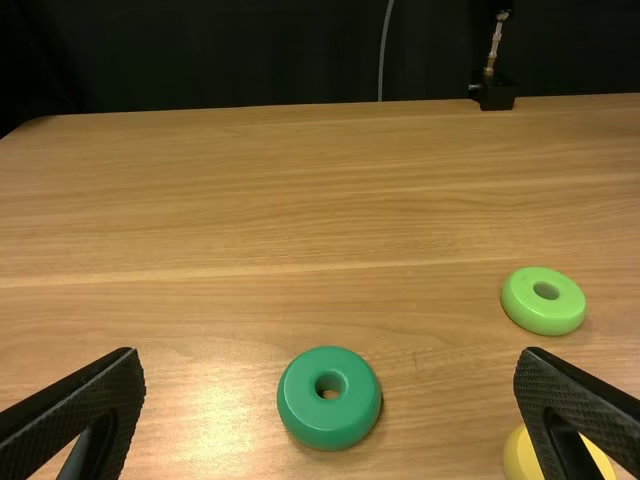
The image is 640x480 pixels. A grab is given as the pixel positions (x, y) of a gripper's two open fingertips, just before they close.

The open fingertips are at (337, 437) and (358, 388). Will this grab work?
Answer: No

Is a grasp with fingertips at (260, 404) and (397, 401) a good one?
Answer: Yes

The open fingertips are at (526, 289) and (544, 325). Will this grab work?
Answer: No

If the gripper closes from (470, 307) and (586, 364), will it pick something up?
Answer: No

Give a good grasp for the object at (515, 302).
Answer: [[486, 283], [596, 333]]

